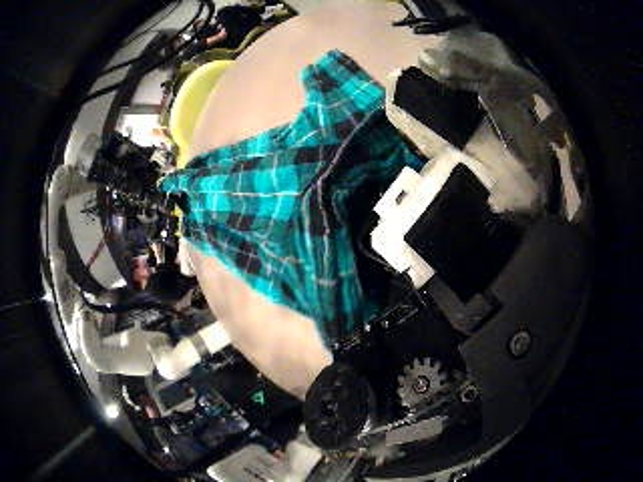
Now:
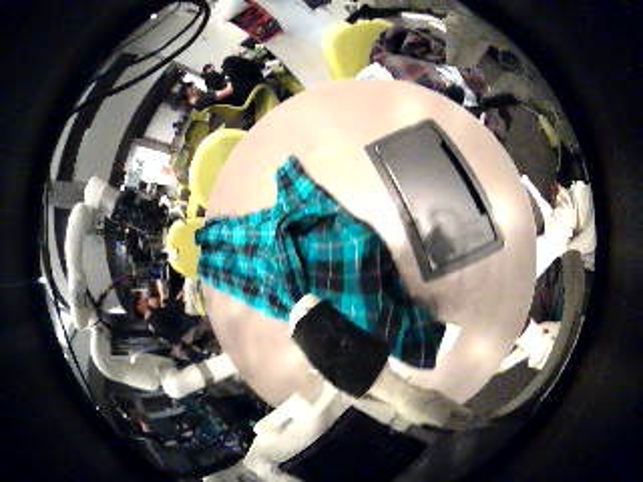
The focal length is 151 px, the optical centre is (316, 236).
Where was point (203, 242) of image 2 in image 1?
[180, 191]
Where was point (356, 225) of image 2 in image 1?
moved
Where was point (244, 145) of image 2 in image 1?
[233, 71]
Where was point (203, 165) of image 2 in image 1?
[185, 106]
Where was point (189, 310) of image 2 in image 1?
[185, 270]
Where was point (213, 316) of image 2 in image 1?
[202, 282]
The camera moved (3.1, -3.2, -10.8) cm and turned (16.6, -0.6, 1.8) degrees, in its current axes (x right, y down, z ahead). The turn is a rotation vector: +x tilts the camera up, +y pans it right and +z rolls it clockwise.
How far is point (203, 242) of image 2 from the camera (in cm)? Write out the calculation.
Same point in image 1: (180, 191)
Lens distortion: too large to triangulate
Estimated depth ≈ 40.7 cm
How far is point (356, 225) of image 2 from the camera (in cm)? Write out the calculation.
Same point in image 1: it moved, so can't triangulate
Estimated depth ≈ 16.9 cm
